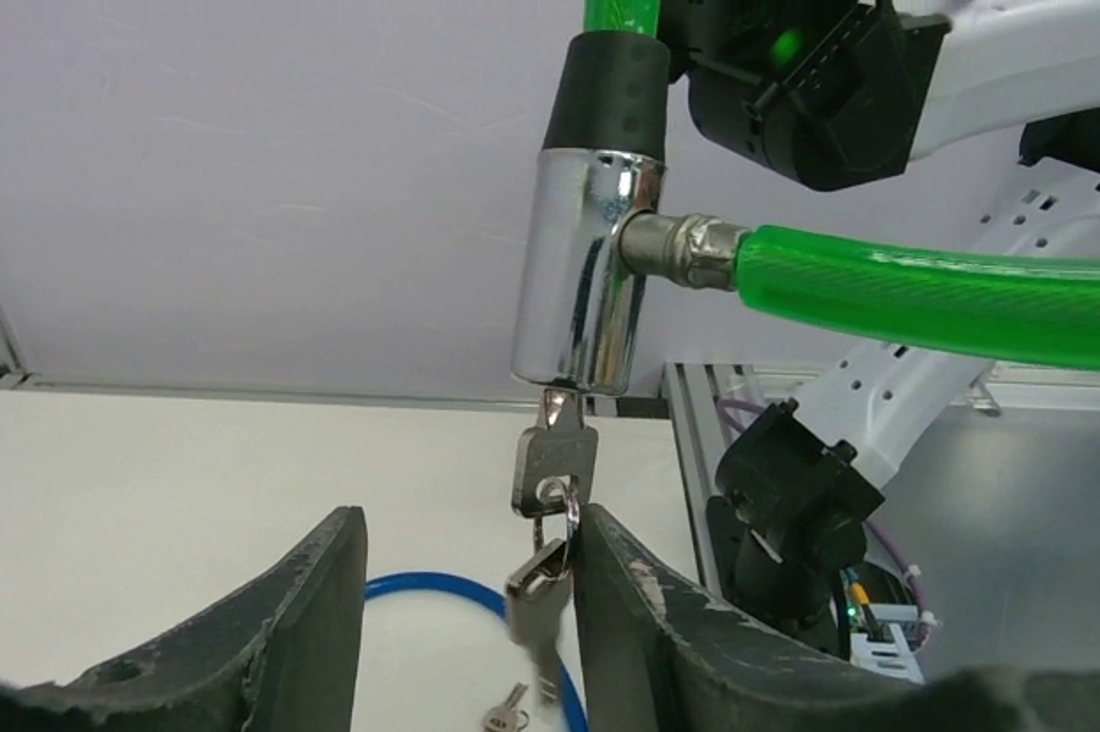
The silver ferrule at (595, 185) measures 2.0 cm across.
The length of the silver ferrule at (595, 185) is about 3.8 cm.
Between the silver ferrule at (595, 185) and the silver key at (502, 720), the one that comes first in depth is the silver ferrule.
